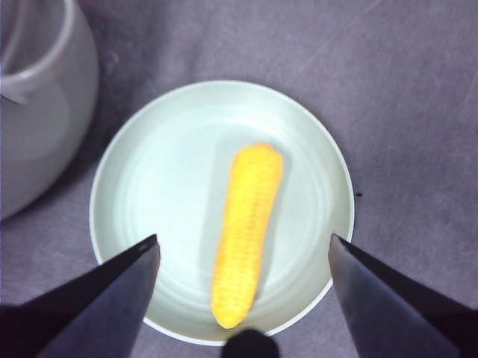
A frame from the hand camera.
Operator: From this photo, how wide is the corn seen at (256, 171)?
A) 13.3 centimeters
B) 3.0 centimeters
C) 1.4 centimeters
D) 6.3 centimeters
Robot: B) 3.0 centimeters
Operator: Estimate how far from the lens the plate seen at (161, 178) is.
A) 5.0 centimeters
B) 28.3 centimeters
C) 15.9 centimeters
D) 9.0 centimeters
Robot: B) 28.3 centimeters
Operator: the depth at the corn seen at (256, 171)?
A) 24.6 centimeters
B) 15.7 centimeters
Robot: A) 24.6 centimeters
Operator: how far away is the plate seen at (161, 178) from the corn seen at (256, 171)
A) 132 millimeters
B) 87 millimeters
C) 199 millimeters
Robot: B) 87 millimeters
